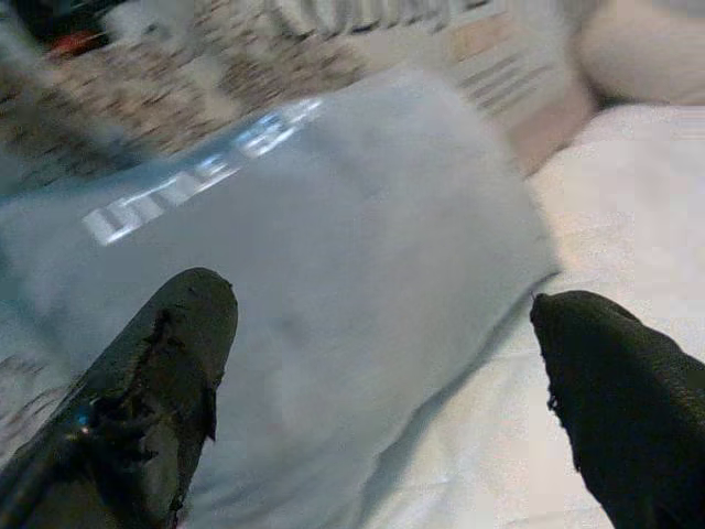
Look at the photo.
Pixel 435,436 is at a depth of 31.4 centimetres.
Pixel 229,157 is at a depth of 25.5 centimetres.
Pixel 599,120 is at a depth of 86.6 centimetres.
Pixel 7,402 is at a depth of 24.4 centimetres.
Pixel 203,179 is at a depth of 24.5 centimetres.
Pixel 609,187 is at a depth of 61.0 centimetres.
